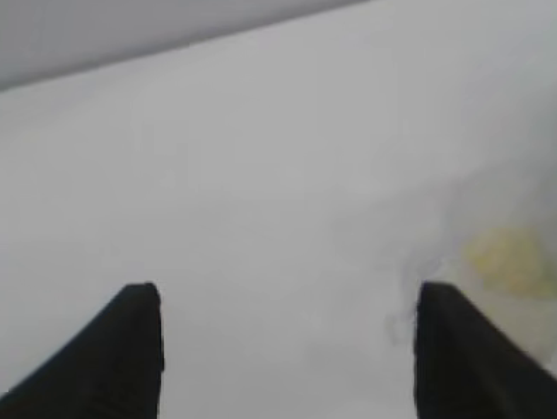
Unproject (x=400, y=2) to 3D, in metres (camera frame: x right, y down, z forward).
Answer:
(0.087, -0.148, 0.512)

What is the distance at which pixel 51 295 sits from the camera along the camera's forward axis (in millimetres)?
399

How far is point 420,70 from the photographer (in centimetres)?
47.0

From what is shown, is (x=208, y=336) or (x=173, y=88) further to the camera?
(x=173, y=88)

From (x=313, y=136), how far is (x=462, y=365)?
0.35m

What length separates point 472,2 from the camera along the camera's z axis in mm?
504

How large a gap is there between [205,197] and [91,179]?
7.4cm

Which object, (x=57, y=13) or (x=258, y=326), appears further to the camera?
(x=57, y=13)

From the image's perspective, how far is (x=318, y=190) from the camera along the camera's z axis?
0.42 metres

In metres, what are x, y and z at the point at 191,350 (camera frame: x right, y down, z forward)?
(-0.043, 0.070, 0.371)

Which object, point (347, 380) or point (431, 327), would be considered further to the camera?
point (347, 380)

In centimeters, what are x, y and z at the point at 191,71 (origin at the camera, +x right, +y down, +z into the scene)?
(-5.9, -9.4, 49.2)

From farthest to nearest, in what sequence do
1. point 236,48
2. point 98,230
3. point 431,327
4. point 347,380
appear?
point 236,48 > point 98,230 > point 347,380 > point 431,327

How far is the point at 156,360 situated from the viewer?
12.0 cm

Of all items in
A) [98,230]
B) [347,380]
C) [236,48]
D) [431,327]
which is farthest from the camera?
[236,48]

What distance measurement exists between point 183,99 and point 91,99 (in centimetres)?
6.3

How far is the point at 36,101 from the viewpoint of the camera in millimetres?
489

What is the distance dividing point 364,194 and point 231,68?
139 mm

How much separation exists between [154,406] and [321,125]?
344 millimetres

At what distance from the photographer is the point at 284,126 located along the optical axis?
45.4cm

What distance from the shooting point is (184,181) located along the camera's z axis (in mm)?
436

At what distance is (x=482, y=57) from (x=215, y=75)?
17.7 centimetres

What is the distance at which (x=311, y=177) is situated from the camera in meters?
0.43
